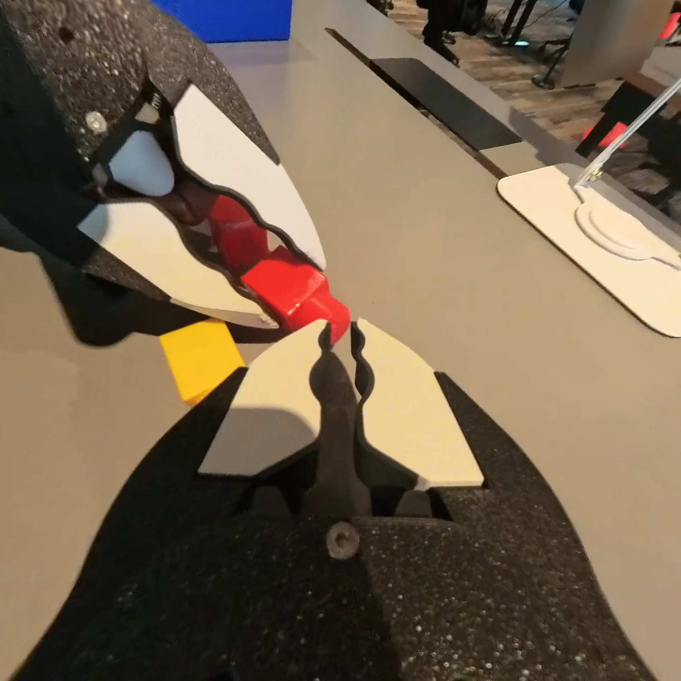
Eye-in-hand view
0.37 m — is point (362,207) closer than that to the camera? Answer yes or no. Yes.
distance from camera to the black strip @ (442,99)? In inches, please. 16.3 in from the camera.
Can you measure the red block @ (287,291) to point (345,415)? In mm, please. Roughly 80 mm in a straight line.
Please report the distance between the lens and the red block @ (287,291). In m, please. About 0.152 m.
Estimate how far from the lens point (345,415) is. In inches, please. The depth is 6.7 in.
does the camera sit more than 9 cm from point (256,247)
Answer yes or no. Yes.
